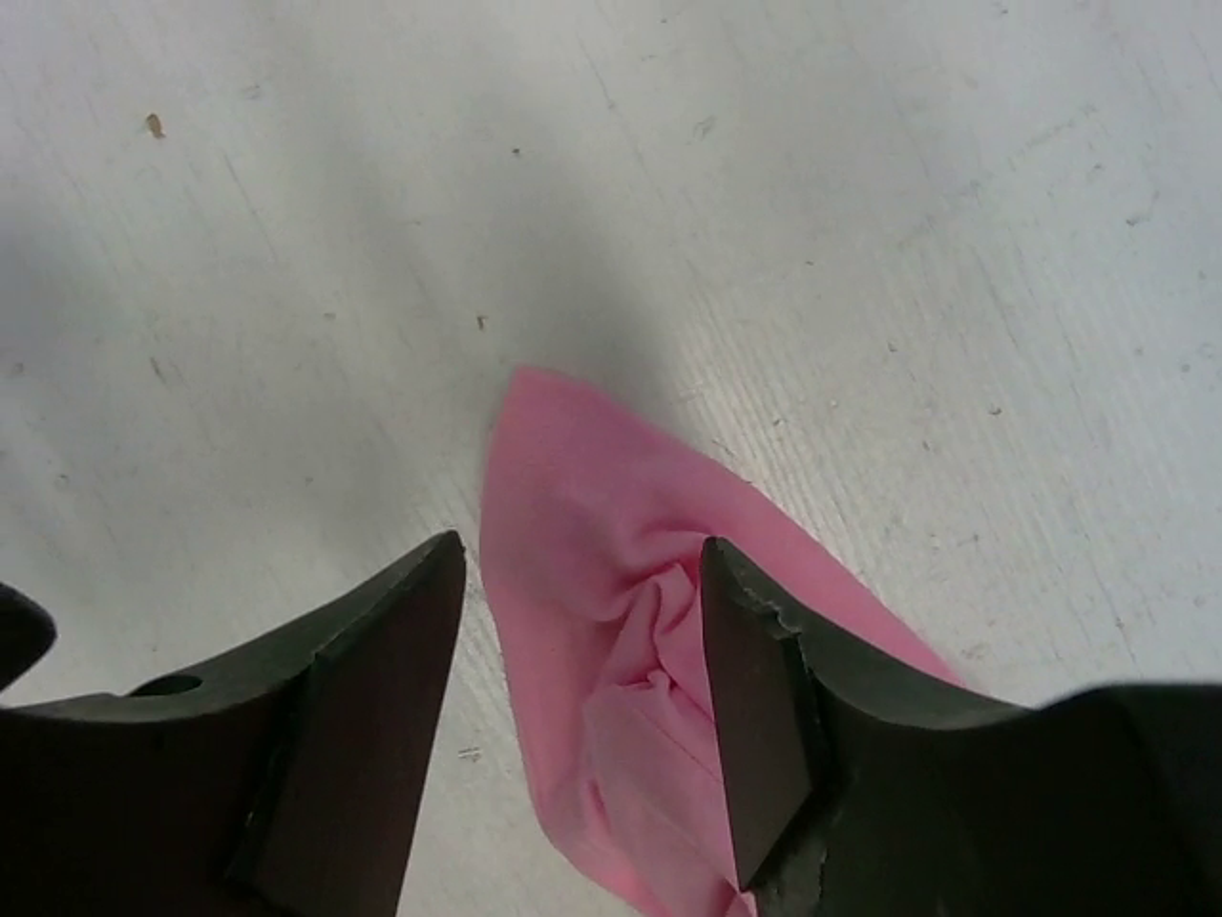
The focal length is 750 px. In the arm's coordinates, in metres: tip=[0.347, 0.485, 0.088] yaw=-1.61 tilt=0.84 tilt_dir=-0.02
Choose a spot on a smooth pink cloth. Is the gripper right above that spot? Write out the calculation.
Smooth pink cloth: pixel (604, 507)
Spot straight below the gripper: (592, 520)
Offset right in the image ≈ 0.003 m
Offset up in the image ≈ 0.003 m
Image right, in the arm's axes = (cos(yaw), sin(yaw)) = (cos(-1.61), sin(-1.61)) = (-0.039, -0.999)
Image up, in the arm's axes = (-sin(yaw), cos(yaw)) = (0.999, -0.039)
Move = offset right * image right + offset up * image up = 0.003 * (-0.039, -0.999) + 0.003 * (0.999, -0.039) = (0.003, -0.003) m
New position = tip + move = (0.347, 0.485) + (0.003, -0.003) = (0.350, 0.482) m
Distance to move = sqrt(0.003^2 + (-0.003)^2) = 0.004 m
Lined up (within 0.02 m)? 0.004 < 0.02, so yes
